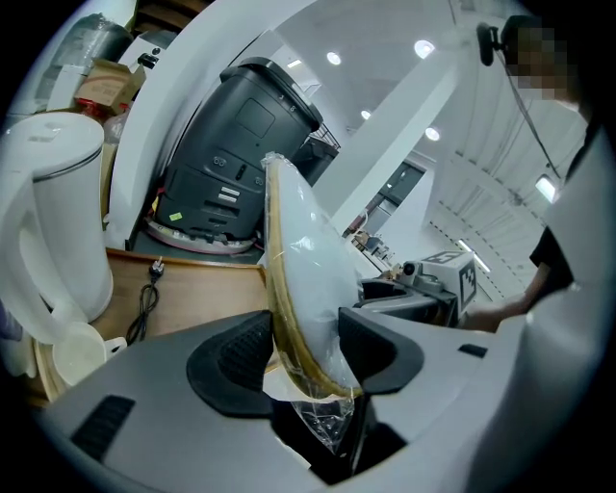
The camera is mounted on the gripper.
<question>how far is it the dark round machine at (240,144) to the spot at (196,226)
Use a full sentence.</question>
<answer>The direct distance between the dark round machine at (240,144) and the spot at (196,226) works out to 44.5cm.</answer>
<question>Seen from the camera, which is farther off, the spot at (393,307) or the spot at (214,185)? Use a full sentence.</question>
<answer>Checking the spot at (393,307) against the spot at (214,185), the farther from the camera turns out to be the spot at (214,185).</answer>
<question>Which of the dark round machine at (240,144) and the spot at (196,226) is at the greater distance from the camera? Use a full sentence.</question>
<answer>Of the dark round machine at (240,144) and the spot at (196,226), the one farther from the camera is the spot at (196,226).</answer>
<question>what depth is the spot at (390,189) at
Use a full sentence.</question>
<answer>In camera coordinates, the spot at (390,189) has a depth of 502.0cm.</answer>
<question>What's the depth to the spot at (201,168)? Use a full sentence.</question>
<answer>The spot at (201,168) is at a depth of 48.7cm.</answer>
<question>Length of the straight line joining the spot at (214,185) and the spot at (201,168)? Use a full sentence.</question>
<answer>The estimated distance from the spot at (201,168) to the spot at (214,185) is 9.6cm.</answer>
